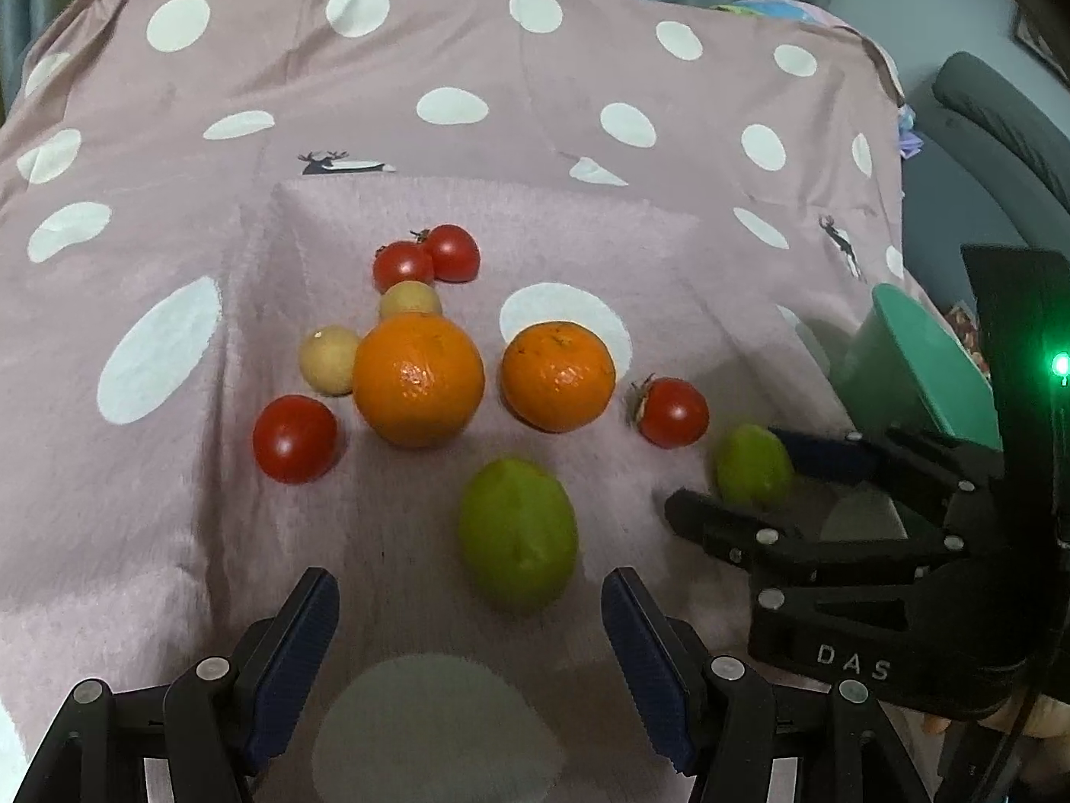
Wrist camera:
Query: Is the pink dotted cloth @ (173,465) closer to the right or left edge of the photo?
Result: Left.
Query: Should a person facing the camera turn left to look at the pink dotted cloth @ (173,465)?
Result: No.
